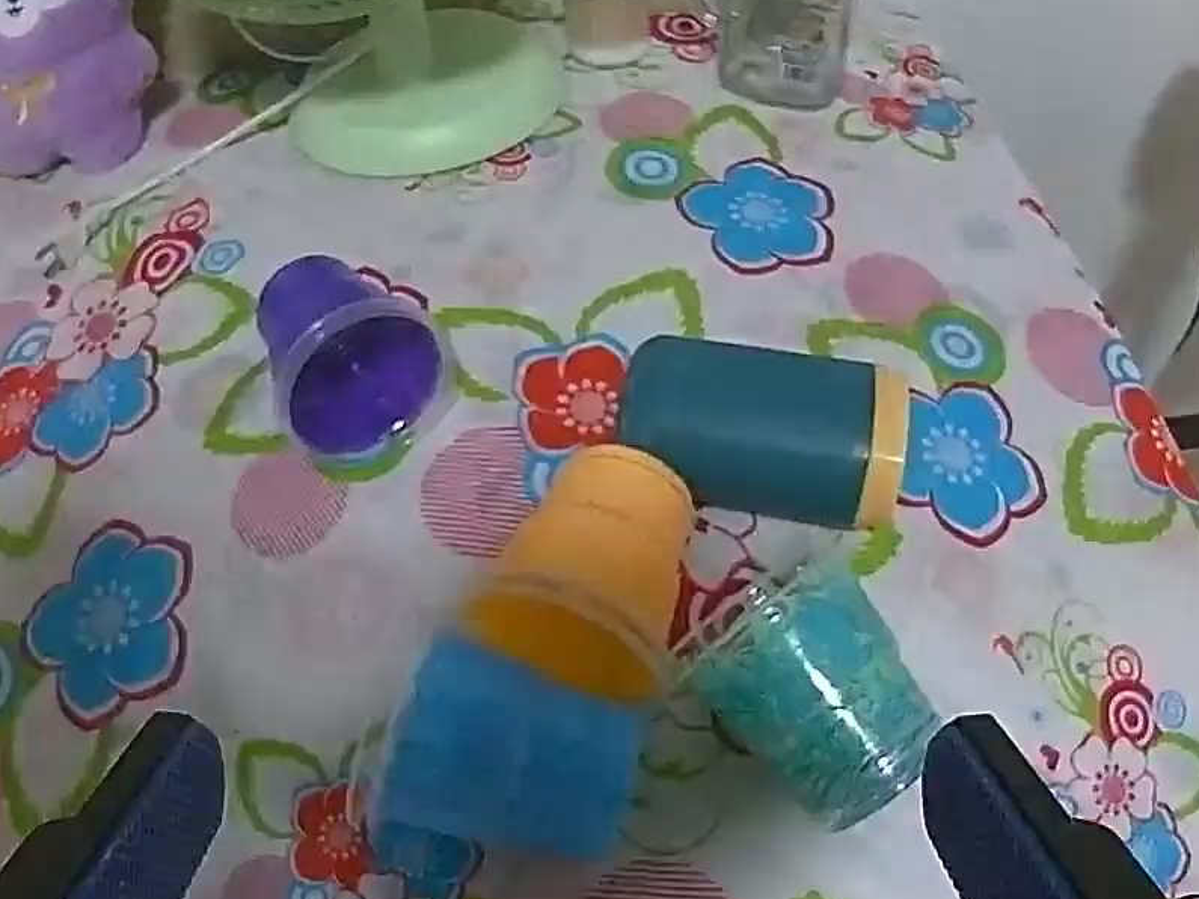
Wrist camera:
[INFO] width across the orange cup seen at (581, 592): 6 cm
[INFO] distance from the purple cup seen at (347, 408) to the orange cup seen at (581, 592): 17 cm
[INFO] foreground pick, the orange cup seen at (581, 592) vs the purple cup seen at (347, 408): the orange cup
